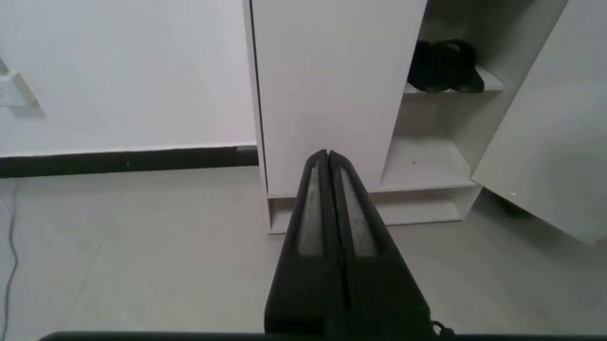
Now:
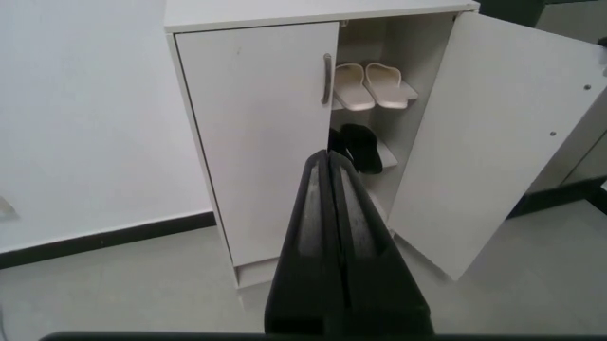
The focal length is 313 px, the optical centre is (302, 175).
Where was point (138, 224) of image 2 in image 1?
[169, 149]
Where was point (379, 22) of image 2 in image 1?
out of view
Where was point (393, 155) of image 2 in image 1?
[497, 79]
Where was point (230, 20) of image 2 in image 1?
out of view
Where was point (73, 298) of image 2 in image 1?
[88, 217]
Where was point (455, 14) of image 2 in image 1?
out of view
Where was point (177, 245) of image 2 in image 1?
[209, 180]
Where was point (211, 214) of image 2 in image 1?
[252, 150]
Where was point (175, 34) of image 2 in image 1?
out of view
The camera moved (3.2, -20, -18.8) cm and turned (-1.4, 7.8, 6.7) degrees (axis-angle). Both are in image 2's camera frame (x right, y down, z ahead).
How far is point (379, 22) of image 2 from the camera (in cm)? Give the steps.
Same point in image 1: out of view, so can't triangulate
Depth by eye ≈ 76.5 cm
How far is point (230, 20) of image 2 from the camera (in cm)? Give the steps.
Same point in image 1: out of view, so can't triangulate
Depth by eye ≈ 40.6 cm
